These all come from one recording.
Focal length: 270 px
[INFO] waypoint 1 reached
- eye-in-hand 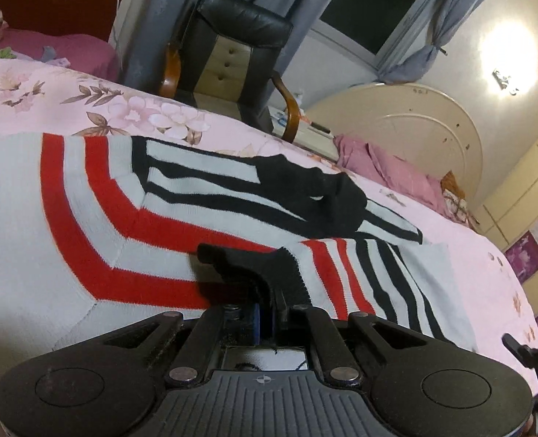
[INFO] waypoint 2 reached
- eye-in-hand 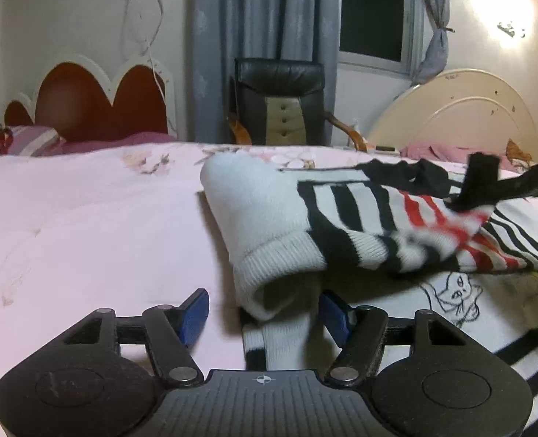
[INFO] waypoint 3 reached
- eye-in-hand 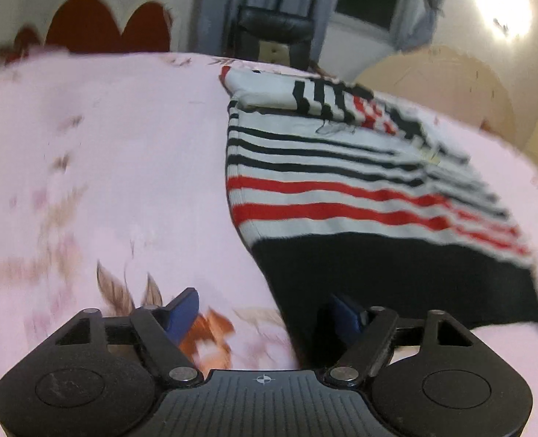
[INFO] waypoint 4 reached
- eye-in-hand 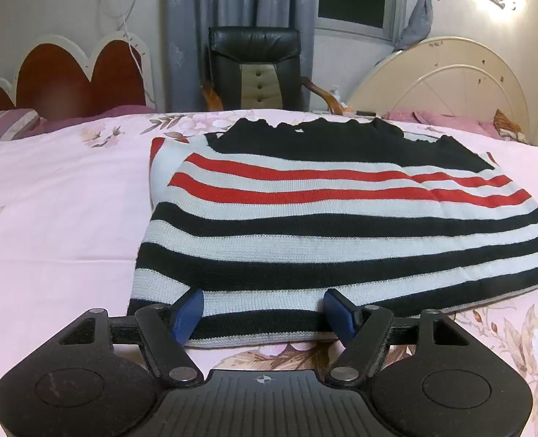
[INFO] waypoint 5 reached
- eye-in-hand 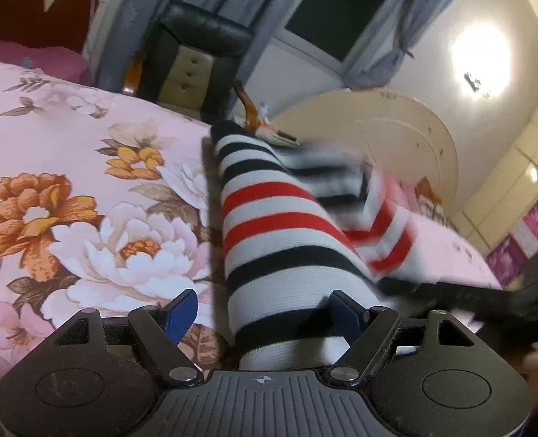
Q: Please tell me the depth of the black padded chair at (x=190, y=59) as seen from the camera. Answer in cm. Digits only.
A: 102.2
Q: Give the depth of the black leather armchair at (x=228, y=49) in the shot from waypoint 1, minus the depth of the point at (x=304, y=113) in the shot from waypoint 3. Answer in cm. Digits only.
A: 61.7
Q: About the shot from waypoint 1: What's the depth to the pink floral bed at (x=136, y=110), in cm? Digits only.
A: 23.6
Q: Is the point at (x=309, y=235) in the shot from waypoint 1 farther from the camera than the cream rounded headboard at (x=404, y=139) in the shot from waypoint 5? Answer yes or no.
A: No.
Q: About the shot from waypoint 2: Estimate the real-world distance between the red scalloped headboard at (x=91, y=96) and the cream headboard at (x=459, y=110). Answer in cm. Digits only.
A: 232.9
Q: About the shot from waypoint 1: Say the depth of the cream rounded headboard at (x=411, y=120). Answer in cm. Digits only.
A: 156.0
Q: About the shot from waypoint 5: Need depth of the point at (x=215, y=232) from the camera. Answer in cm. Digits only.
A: 23.8
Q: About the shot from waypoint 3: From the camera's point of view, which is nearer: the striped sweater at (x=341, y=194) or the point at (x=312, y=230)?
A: point at (x=312, y=230)
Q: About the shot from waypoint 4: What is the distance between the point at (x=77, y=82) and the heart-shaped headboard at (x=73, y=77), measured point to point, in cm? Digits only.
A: 4.8
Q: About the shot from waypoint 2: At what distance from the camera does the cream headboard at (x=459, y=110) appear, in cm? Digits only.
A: 142.5
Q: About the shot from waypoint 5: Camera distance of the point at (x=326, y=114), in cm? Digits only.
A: 155.6
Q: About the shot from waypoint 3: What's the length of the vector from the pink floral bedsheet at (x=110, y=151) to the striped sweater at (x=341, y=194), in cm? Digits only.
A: 23.7
